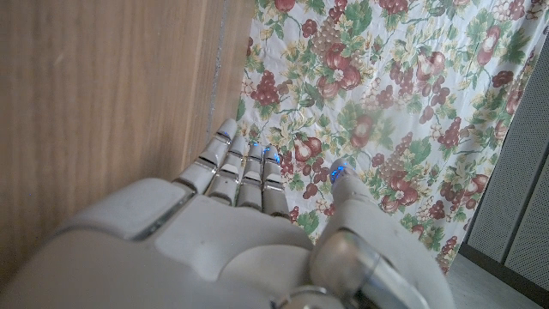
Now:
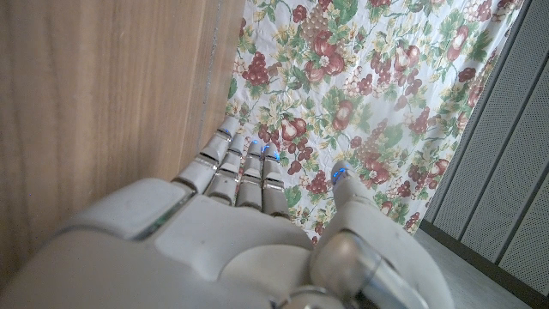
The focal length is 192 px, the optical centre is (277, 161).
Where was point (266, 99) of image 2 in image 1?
[277, 119]
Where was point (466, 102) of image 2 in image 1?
[504, 109]
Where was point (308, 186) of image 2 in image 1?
[326, 211]
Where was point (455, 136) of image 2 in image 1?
[493, 147]
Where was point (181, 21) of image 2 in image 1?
[171, 39]
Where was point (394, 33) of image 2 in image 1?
[414, 40]
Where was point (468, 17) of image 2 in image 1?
[499, 16]
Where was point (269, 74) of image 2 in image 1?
[279, 92]
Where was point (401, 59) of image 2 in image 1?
[423, 67]
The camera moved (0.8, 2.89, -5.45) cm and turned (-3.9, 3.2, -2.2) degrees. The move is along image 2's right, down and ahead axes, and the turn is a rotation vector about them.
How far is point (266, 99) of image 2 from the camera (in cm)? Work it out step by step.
In image 1: (277, 119)
Lens distortion: small
Corrected for the turn = (277, 119) rotated by (3.9, -3.2, 2.2) degrees = (268, 105)
Shift in y = 105 - 99 = 6 px, too small to triangulate
Depth ≈ 61.6 cm
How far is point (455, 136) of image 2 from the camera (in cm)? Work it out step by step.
In image 1: (493, 147)
Lens distortion: small
Corrected for the turn = (493, 147) rotated by (3.9, -3.2, 2.2) degrees = (472, 143)
Shift in x = 472 - 455 = 17 px
Pixels from centre = 472 - 277 = 195 px
Depth = (focal length × move right - pixels from centre × move ahead) / shift = (192 × 0.8 - 195 × (-5.45)) / 17 = (153.6 - (-1062.75)) / 17 = 1216.35 / 17 = 71.5 cm
